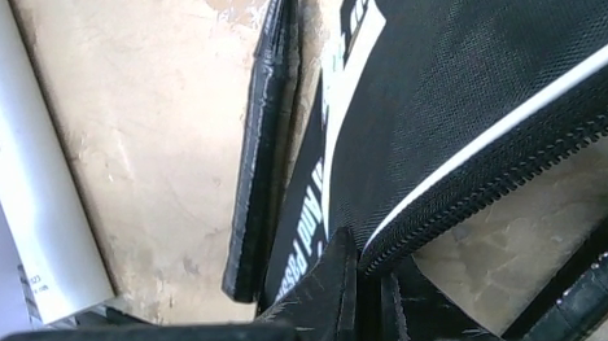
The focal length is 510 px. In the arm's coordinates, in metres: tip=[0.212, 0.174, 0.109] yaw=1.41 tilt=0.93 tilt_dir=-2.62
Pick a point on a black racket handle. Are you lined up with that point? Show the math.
Black racket handle: at (275, 74)
Going straight down, the gripper lands at: (517, 185)
Gap right in the image ≈ -0.130 m
Gap up in the image ≈ 0.048 m
Image right, in the arm's axes = (cos(yaw), sin(yaw)) = (cos(1.41), sin(1.41)) = (0.160, 0.987)
Image up, in the arm's axes = (-sin(yaw), cos(yaw)) = (-0.987, 0.160)
Move = gap right · image right + gap up · image up = -0.130 · (0.160, 0.987) + 0.048 · (-0.987, 0.160) = (-0.068, -0.121) m
New position = tip + move = (0.212, 0.174) + (-0.068, -0.121) = (0.144, 0.053) m
Distance to move = √((-0.068)² + (-0.121)²) = 0.139 m
Lined up (within 0.02 m)? 0.139 ≥ 0.02, so no
